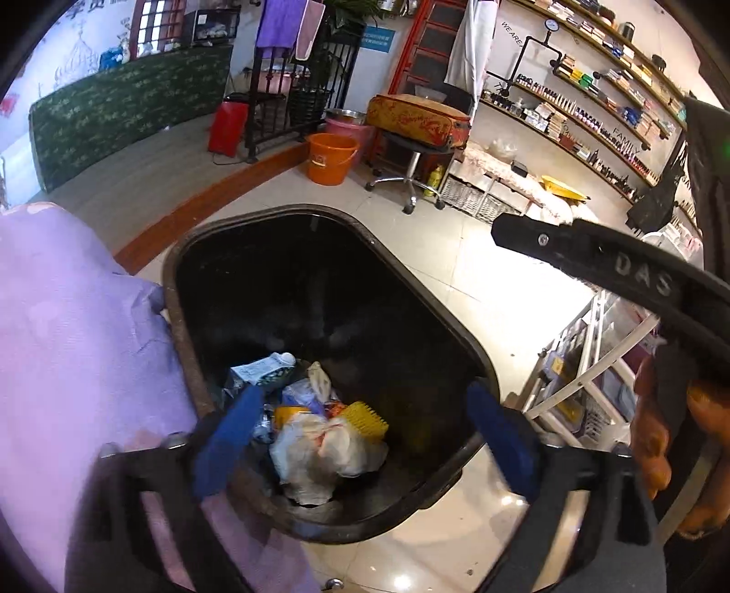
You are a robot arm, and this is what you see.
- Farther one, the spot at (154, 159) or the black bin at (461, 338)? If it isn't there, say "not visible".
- the spot at (154, 159)
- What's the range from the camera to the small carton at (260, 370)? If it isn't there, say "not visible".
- 402 millimetres
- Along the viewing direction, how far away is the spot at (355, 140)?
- 1550 millimetres
